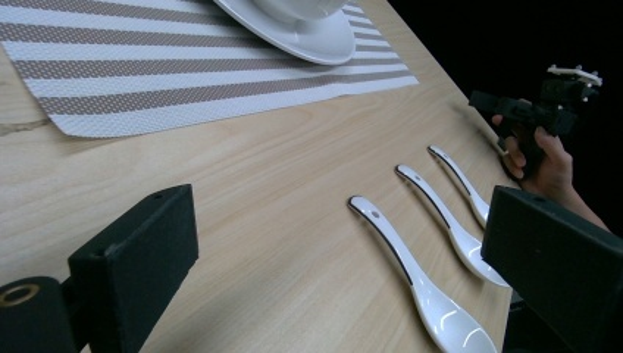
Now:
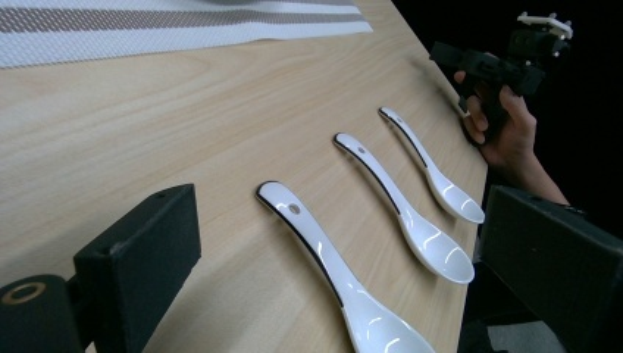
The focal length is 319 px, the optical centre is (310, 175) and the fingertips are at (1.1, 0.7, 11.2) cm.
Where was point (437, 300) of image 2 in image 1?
[483, 302]
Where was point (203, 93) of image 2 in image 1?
[310, 134]
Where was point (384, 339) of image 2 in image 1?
[443, 311]
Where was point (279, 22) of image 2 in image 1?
[352, 82]
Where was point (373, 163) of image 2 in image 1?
[427, 188]
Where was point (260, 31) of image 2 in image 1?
[340, 89]
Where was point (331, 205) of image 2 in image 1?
[397, 216]
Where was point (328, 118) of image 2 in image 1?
[390, 153]
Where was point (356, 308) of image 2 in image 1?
[421, 287]
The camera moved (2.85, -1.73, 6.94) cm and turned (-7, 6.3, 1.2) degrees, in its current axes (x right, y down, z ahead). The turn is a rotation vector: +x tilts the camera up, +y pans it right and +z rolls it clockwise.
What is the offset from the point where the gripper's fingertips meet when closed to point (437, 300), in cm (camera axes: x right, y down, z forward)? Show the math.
In image 1: (483, 302)
Lens distortion: small
Without the rotation = (483, 302) rotated by (7, -6.3, -1.2) degrees = (436, 251)
Parallax in y = 251 - 300 = -49 px
Pixels from centre = 251 - 175 = 76 px
Depth = (focal length · move down - pixels from centre · move ahead) / parallax = (319 · (-1.73) - 76 · 6.94) / (-49) = (-551.87 - 527.44) / (-49) = -1079.31 / (-49) = 22.0 cm
Right of the camera = (x - centre x) · depth / focal length = (437 - 310) · 22.0 / 319 = 8.8 cm
Down from the camera = (y - centre y) · depth / focal length = (300 - 175) · 22.0 / 319 = 8.6 cm
Offset = (right, down, depth) - fingertips = (8.8, 8.6, 22.0) - (1.1, 0.7, 11.2) = (7.7, 7.9, 10.8) cm
Would closing now pinch that exact spot? no
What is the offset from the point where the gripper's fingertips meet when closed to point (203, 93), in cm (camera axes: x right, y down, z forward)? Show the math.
In image 1: (310, 134)
Lens distortion: small
Without the rotation = (310, 134) rotated by (7, -6.3, -1.2) degrees = (273, 94)
Parallax in x = 273 - 203 = 70 px
Pixels from centre = 273 - 310 = -37 px
Depth = (focal length · move right - pixels from centre · move ahead) / parallax = (319 · 2.85 - (-37) · 6.94) / 70 = (909.15 - (-256.78)) / 70 = 1165.93 / 70 = 16.7 cm
Right of the camera = (x - centre x) · depth / focal length = (203 - 310) · 16.7 / 319 = -5.6 cm
Down from the camera = (y - centre y) · depth / focal length = (93 - 175) · 16.7 / 319 = -4.3 cm
Offset = (right, down, depth) - fingertips = (-5.6, -4.3, 16.7) - (1.1, 0.7, 11.2) = (-6.7, -5.0, 5.5) cm
Would closing now pinch that exact spot? no
